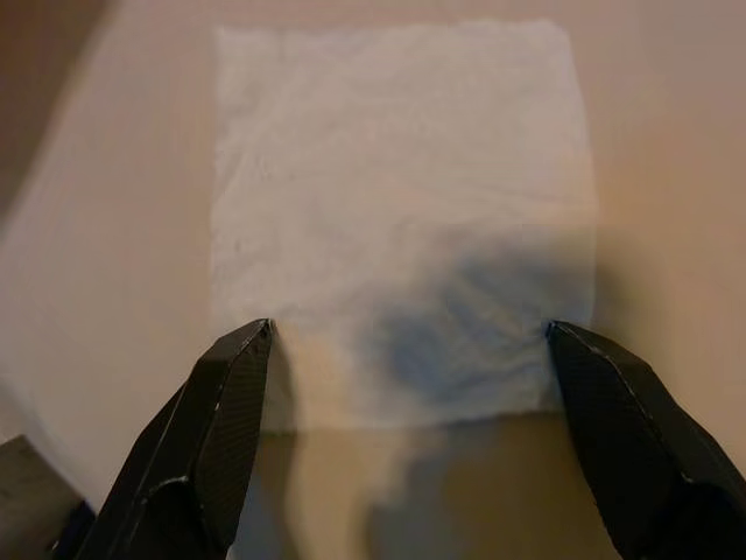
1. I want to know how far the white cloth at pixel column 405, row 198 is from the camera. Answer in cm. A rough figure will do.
11 cm
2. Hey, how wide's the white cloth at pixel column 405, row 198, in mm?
87 mm
